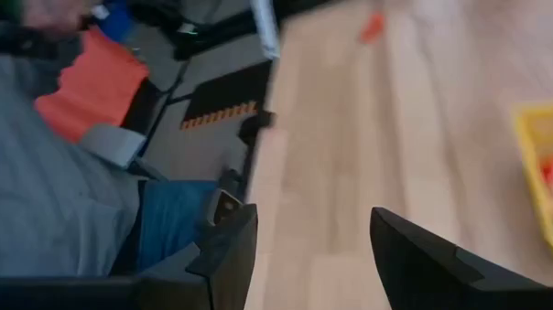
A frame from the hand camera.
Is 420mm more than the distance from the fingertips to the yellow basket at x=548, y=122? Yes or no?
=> yes
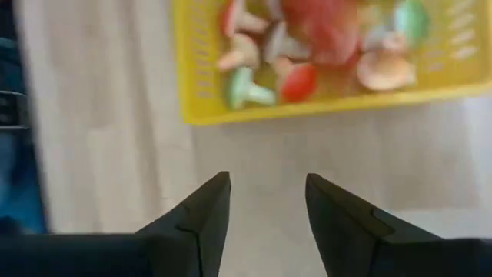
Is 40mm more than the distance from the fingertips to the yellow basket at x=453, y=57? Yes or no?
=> no
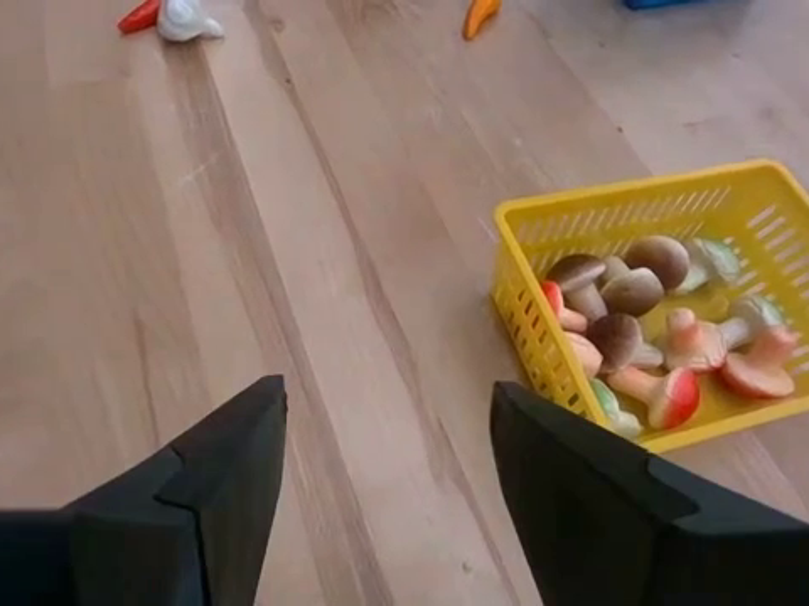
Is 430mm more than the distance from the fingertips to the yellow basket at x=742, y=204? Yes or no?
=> yes
